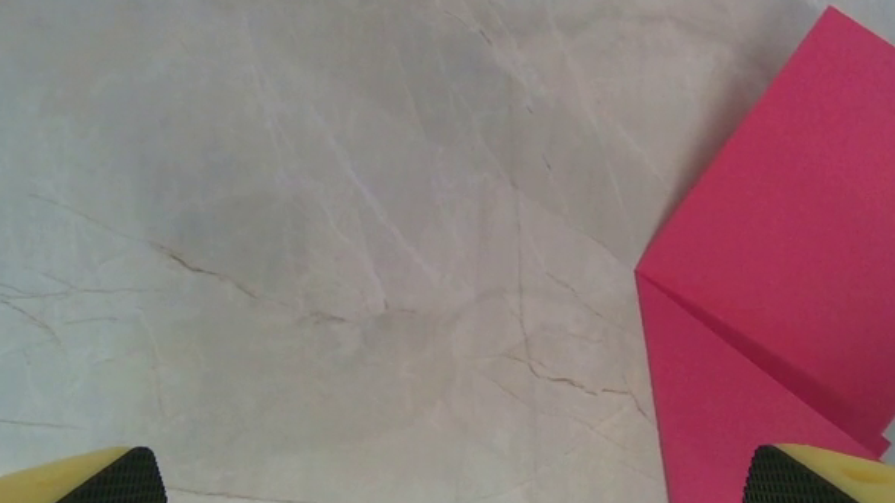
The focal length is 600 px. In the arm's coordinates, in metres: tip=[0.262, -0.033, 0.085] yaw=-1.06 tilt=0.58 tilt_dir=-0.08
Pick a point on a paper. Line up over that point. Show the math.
Paper: at (792, 279)
Spot straight below the gripper: (359, 389)
Gap right in the picture ≈ 0.130 m
Gap up in the picture ≈ 0.027 m
Picture right, in the arm's axes = (cos(yaw), sin(yaw)) = (cos(-1.06), sin(-1.06)) = (0.489, -0.872)
Picture up, in the arm's axes = (-sin(yaw), cos(yaw)) = (0.872, 0.489)
Move = gap right · picture right + gap up · picture up = 0.130 · (0.489, -0.872) + 0.027 · (0.872, 0.489) = (0.087, -0.100) m
New position = tip + move = (0.262, -0.033) + (0.087, -0.100) = (0.349, -0.133) m
Distance to move = √(0.087² + (-0.100)²) = 0.133 m
Already lined up (within 0.02 m)? 0.133 ≥ 0.02, so no
